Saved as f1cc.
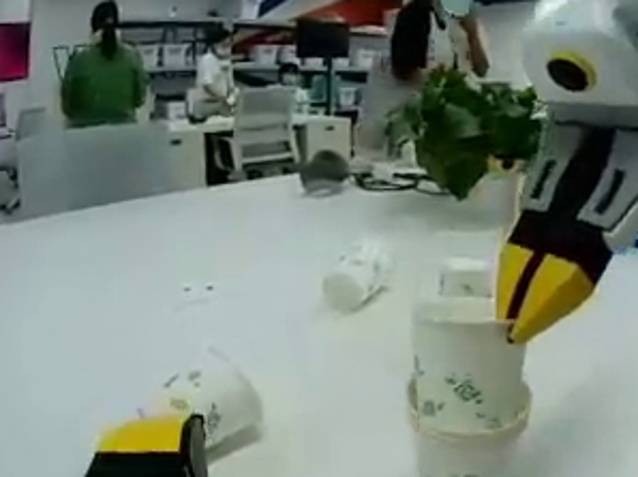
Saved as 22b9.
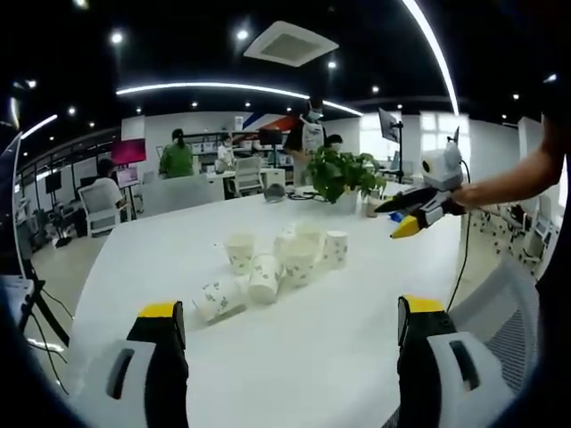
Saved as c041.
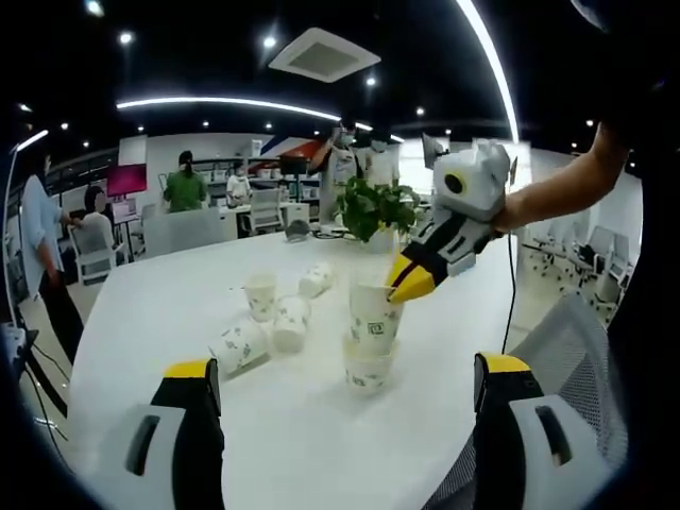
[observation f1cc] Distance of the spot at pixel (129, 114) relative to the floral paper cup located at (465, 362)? 249.4 cm
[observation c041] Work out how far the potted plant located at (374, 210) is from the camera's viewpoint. 80.5 cm
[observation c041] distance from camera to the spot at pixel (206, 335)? 36.3 cm
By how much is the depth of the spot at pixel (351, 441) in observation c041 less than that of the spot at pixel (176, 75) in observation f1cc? 489.2 cm
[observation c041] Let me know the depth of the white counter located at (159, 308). 41.8 cm
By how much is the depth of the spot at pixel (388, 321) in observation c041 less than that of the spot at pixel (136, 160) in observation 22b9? 180.9 cm
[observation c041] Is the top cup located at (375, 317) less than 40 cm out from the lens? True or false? true
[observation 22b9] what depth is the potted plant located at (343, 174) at 76.4 cm
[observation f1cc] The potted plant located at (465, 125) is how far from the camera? 76.5 cm
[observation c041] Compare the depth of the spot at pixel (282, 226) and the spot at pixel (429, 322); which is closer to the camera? the spot at pixel (429, 322)
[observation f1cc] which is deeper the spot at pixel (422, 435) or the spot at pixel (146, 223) the spot at pixel (146, 223)
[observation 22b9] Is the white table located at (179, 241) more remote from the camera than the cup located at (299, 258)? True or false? true
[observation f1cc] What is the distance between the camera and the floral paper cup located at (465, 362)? 20.7 cm
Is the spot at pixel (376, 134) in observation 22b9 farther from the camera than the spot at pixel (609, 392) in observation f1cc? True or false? true
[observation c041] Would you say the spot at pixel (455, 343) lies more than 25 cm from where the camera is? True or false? true
